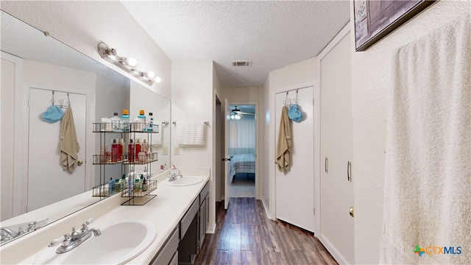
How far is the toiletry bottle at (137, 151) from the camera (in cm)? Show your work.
Endpoints: (137, 139), (137, 161)
Actual span ≈ 18.9 cm
Span in pixels = 161 - 139 = 22 px
Focal length ≈ 180 px
Distance = focal length * actual span / span in pixels = 180 * 18.9 / 22 = 154.6 cm
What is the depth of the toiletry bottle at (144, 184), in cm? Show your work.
Endpoints: (145, 177), (144, 191)
Actual span ≈ 11.9 cm
Span in pixels = sqrt((145 - 144)^2 + (191 - 177)^2) = 14 px
Distance = focal length * actual span / span in pixels = 180 * 11.9 / 14 = 153.0 cm
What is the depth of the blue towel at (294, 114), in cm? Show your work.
Endpoints: (295, 103), (295, 122)
Actual span ≈ 26.9 cm
Span in pixels = 122 - 103 = 19 px
Distance = focal length * actual span / span in pixels = 180 * 26.9 / 19 = 254.8 cm
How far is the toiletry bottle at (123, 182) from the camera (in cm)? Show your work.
Endpoints: (122, 174), (124, 189)
Actual span ≈ 13.1 cm
Span in pixels = sqrt((124 - 122)^2 + (189 - 174)^2) = 15 px
Distance = focal length * actual span / span in pixels = 180 * 13.1 / 15 = 157.2 cm
